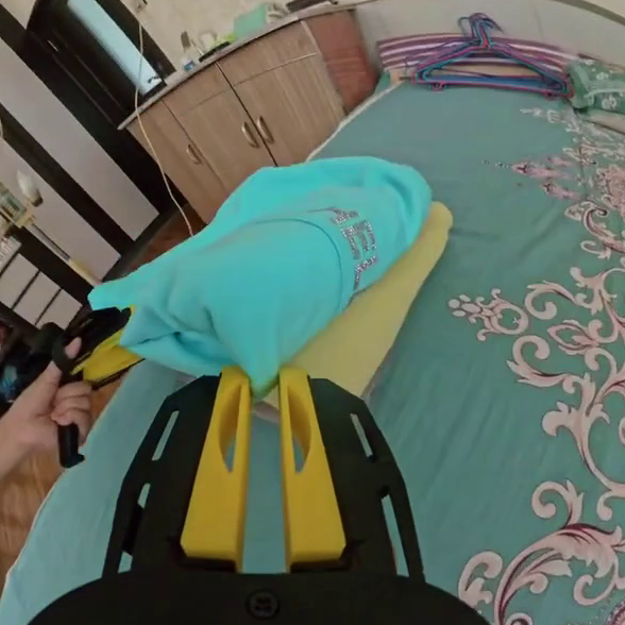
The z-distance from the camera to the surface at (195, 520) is 5.3 cm.
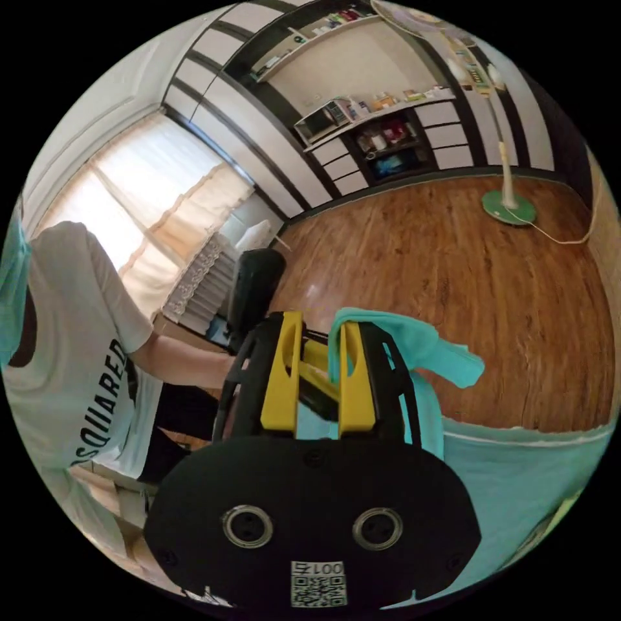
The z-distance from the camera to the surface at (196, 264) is 148.7 cm.
